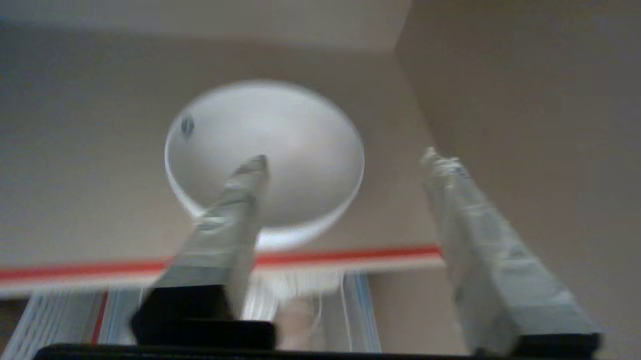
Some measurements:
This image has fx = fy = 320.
Of the dish at [300, 150] and the surface at [99, 68], which lies nearer to the camera?
=> the dish at [300, 150]
Distance of the surface at [115, 302] from the lens in cm? Roughly is fine.
=> 37 cm
Between the dish at [300, 150] and the surface at [99, 68], what's the distance in cm? Roughly is fine.
=> 23 cm
Depth-wise, which is further back, the surface at [334, 191] or the surface at [293, 94]?
=> the surface at [293, 94]
Give me the direct distance from the surface at [53, 264] to the surface at [117, 153]. [cm] Roughly is fine.
=> 9 cm
By how much does the camera's distance to the surface at [117, 153] exceed its distance to the surface at [53, 264] in cm? Roughly is fine.
=> 6 cm
Tell me how far it is between the surface at [514, 61] and the surface at [115, 302]. [cm] Roughly is fine.
=> 46 cm
What's the camera depth reading for the surface at [514, 61] in cm? Roughly is fine.
=> 21 cm
